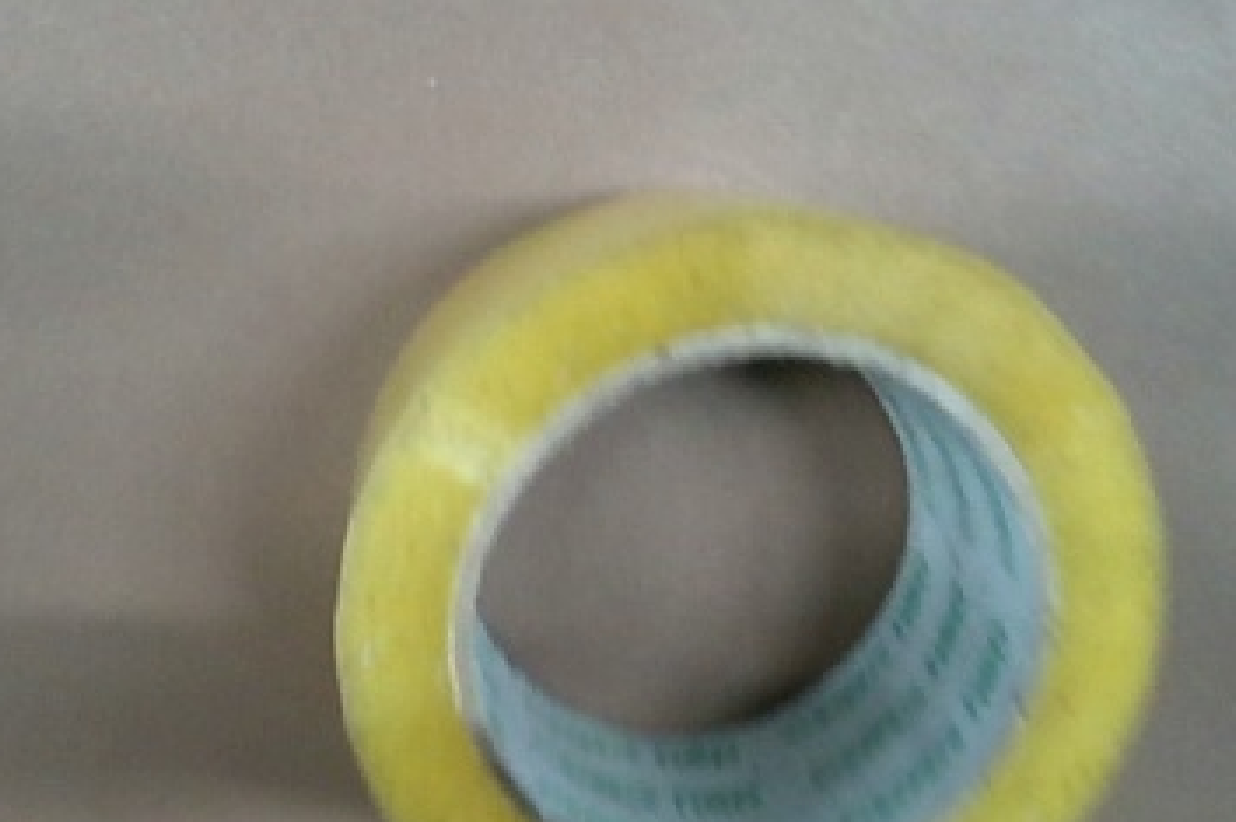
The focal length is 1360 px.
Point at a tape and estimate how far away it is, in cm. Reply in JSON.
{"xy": [957, 746], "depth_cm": 18.5}
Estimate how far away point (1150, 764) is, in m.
0.216
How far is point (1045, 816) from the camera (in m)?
0.181
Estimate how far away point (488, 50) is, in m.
0.183
